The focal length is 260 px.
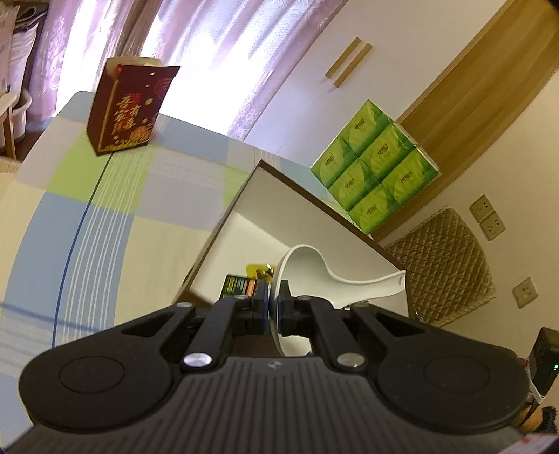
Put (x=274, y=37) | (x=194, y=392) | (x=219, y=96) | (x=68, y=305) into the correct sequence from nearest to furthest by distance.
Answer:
(x=194, y=392), (x=68, y=305), (x=274, y=37), (x=219, y=96)

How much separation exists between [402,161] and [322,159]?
0.727ft

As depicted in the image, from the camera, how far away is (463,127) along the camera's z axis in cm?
68.2

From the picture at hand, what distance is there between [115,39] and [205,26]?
458 millimetres

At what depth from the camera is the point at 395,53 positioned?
66.0cm

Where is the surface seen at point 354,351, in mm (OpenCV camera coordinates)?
(20, 34, 64)

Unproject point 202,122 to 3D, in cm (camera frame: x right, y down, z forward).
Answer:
(-45.7, -62.1, 141.1)

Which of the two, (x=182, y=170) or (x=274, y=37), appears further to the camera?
(x=274, y=37)

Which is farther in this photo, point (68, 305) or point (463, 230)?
point (463, 230)

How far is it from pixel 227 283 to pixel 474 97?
2.874 ft

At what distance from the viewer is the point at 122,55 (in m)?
0.89

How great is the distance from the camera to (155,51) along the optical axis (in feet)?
3.15

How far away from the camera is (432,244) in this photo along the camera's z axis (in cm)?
91.6

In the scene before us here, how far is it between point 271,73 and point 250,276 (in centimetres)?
122.6

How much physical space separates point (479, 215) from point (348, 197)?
62.2 centimetres

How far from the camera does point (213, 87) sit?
4.053 feet

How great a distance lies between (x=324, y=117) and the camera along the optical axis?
93.1 cm

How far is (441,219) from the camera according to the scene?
902 millimetres

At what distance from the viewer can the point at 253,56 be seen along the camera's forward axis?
1128 mm

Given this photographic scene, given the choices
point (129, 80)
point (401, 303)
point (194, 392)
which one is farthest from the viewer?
point (401, 303)

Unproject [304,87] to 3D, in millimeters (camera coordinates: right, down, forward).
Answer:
(118, -640, 1074)

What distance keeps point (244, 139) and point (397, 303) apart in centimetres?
138.5
